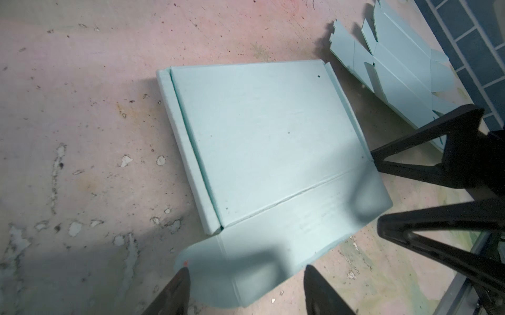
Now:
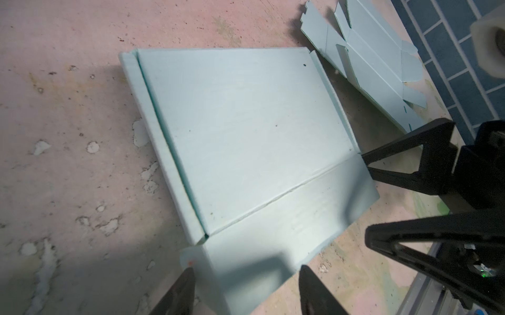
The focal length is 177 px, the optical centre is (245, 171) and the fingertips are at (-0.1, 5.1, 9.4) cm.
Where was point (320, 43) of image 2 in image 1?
[348, 61]
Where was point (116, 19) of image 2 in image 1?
[175, 52]
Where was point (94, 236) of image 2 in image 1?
[163, 233]
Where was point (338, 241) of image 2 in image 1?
[366, 250]
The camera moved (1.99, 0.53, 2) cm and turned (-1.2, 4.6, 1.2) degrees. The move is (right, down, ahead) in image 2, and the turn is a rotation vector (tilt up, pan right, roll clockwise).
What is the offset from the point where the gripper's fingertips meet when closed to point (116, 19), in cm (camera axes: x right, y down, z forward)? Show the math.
In image 1: (175, 52)
Lens distortion: small
Corrected for the turn = (175, 52) rotated by (1.2, -4.6, -1.2) degrees = (154, 44)
Shift in x = 154 − 116 = 38 px
Pixels from centre = 154 − 245 = -91 px
Depth = (focal length × move right − pixels from centre × move ahead) / shift = (177 × 1.99 − (-91) × 2) / 38 = (352.23 − (-182)) / 38 = 534.23 / 38 = 14.1 cm
Right of the camera ≈ -10.3 cm
Down from the camera ≈ -11.4 cm
From the fingertips = (right, down, depth) − fingertips = (-10.3, -11.4, 14.1) − (-0.1, 5.1, 9.4) = (-10.2, -16.5, 4.7) cm
Would the fingertips close on that exact spot? no
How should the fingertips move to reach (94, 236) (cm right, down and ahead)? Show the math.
In image 1: (163, 233)
Lens distortion: small
Corrected for the turn = (163, 233) rotated by (1.2, -4.6, -1.2) degrees = (147, 233)
Shift in x = 147 − 94 = 53 px
Pixels from centre = 147 − 245 = -98 px
Depth = (focal length × move right − pixels from centre × move ahead) / shift = (177 × 1.99 − (-98) × 2) / 53 = (352.23 − (-196)) / 53 = 548.23 / 53 = 10.3 cm
Right of the camera ≈ -8.8 cm
Down from the camera ≈ 3.5 cm
From the fingertips = (right, down, depth) − fingertips = (-8.8, 3.5, 10.3) − (-0.1, 5.1, 9.4) = (-8.7, -1.6, 0.9) cm
Would the fingertips close on that exact spot? no
